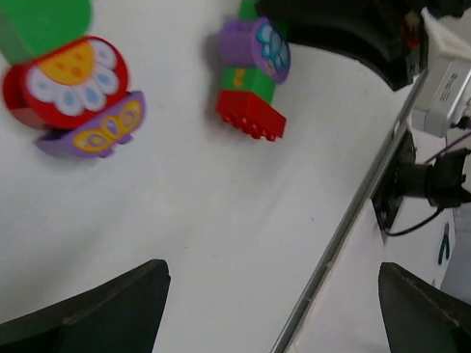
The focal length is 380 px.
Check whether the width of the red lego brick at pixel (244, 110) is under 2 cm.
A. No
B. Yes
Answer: A
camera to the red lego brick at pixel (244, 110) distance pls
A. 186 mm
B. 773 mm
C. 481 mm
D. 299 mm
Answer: D
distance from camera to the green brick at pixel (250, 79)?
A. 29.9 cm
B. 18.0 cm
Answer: A
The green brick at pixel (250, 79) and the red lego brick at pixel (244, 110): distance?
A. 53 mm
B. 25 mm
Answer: B
